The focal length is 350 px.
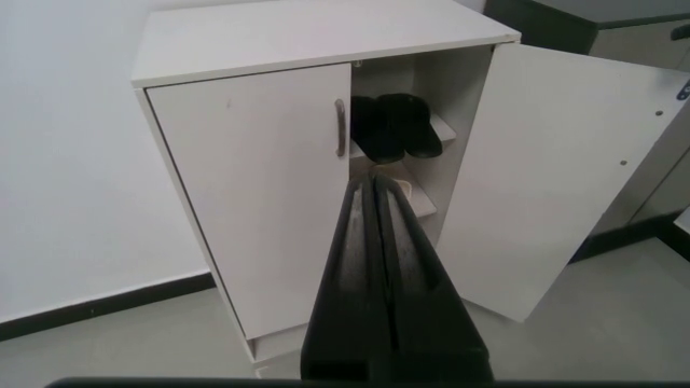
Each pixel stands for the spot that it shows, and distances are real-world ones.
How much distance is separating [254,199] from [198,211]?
3.41 inches

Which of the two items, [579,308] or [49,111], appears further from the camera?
[579,308]

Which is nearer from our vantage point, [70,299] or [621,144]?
[621,144]

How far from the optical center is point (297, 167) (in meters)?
0.560

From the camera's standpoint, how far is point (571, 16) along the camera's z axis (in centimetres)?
61.6

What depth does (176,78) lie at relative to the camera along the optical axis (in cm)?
40.7

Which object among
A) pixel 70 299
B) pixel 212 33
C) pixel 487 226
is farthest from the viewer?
pixel 70 299

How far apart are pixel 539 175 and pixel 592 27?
25.4 cm

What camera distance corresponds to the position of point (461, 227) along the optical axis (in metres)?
0.815

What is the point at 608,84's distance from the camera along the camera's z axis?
0.511m

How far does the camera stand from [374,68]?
828 millimetres

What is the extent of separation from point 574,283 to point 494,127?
915 mm

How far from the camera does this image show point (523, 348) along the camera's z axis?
1065mm

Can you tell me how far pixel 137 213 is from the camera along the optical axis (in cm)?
89.0

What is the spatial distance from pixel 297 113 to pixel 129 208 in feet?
2.009

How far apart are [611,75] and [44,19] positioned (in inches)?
35.09

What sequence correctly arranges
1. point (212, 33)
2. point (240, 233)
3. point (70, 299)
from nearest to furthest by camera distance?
point (212, 33), point (240, 233), point (70, 299)

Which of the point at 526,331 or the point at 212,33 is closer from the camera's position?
the point at 212,33

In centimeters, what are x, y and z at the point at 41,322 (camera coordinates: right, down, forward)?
(-87.5, 36.4, 102.3)

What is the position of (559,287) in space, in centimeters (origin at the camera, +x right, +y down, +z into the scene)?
(74.0, 30.9, 121.2)

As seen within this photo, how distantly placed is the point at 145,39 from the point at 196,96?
0.145 meters

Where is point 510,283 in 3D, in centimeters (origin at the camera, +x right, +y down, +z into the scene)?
(40.0, 20.8, 84.9)

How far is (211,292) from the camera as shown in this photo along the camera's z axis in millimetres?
1132
